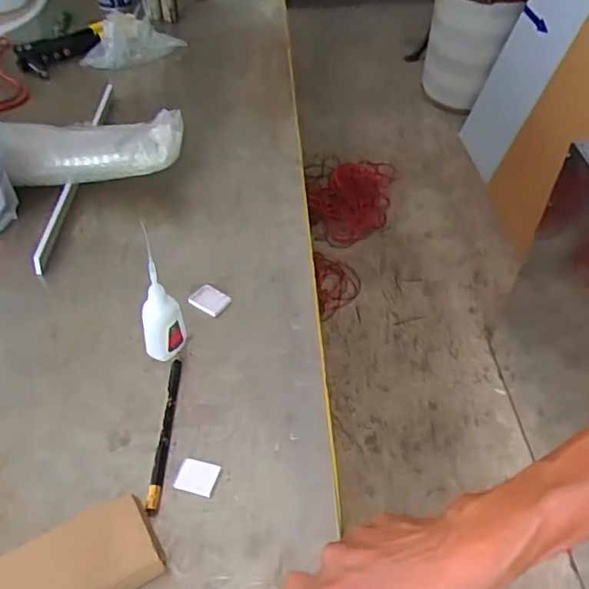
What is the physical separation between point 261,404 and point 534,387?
1185 millimetres

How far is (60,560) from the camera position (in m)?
0.414

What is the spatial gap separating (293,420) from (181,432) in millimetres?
98

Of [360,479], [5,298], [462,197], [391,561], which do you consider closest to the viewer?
[391,561]

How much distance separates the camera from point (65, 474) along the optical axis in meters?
0.489

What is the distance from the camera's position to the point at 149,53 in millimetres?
1006

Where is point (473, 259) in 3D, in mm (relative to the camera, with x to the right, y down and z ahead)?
(546, -107, 1827)

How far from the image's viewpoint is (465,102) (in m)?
2.492

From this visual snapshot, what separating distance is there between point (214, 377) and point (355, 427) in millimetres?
912

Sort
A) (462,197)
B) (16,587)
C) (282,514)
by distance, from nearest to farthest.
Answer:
(16,587) < (282,514) < (462,197)

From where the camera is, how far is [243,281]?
0.659 metres

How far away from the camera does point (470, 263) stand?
1.812m

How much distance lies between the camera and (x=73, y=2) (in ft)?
4.252

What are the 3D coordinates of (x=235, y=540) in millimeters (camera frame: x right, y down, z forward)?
(-45, 187, 457)

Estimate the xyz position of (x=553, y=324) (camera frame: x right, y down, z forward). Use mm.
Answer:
(715, 82, 1654)

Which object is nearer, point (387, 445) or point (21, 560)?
point (21, 560)

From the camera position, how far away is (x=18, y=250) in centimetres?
67.8

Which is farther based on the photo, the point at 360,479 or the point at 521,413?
the point at 521,413

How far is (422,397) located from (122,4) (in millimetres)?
1076

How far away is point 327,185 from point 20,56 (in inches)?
47.49

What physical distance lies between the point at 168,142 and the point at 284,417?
354 mm

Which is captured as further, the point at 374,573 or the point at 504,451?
the point at 504,451

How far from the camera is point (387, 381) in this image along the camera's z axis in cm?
149.0
